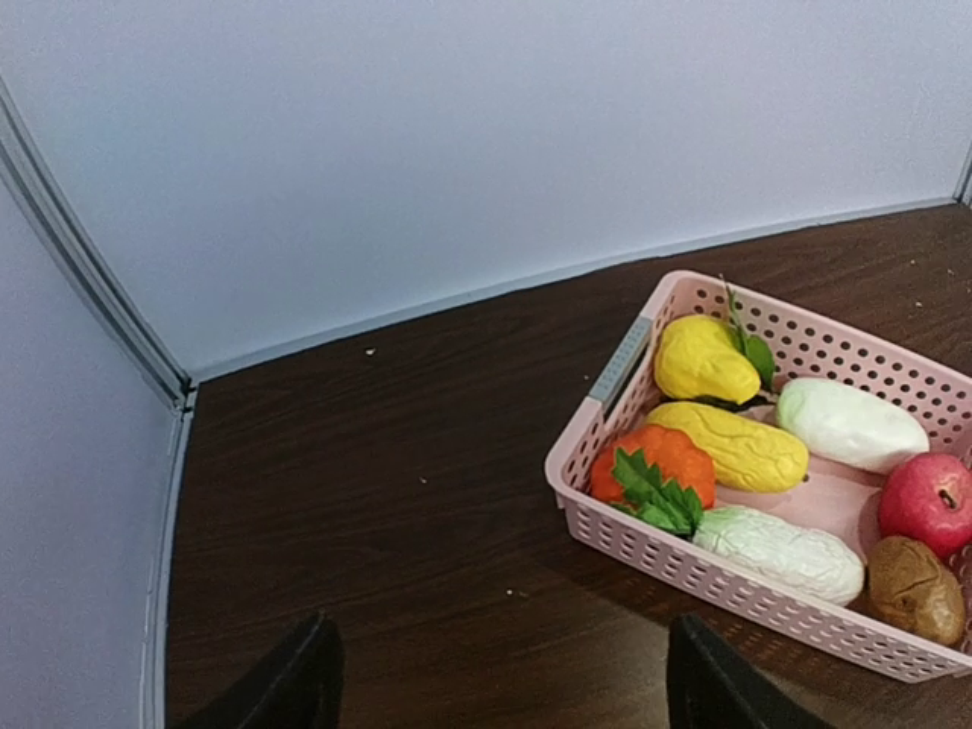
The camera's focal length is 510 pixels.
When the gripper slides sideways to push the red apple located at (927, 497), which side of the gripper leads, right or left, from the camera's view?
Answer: right
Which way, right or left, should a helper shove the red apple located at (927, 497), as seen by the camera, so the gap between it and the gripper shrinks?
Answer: left
